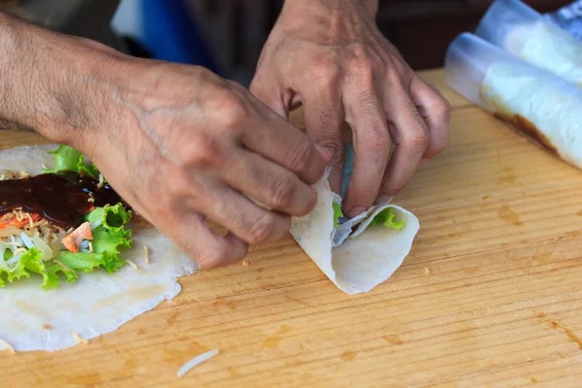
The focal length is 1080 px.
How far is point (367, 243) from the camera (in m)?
0.787
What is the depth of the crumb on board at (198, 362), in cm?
70.1
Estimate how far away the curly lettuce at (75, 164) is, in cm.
83.9
